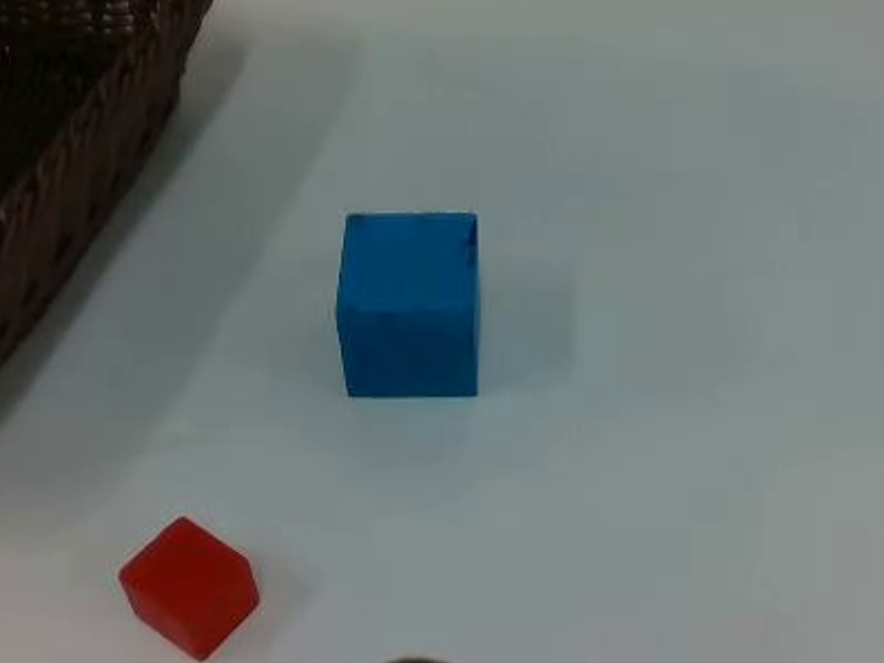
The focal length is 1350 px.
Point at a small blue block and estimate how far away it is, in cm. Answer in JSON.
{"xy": [408, 287], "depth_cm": 47.5}
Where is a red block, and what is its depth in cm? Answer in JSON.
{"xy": [191, 590], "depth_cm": 42.5}
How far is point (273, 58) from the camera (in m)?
0.645
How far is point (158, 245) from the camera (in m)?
0.563
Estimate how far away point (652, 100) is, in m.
0.624
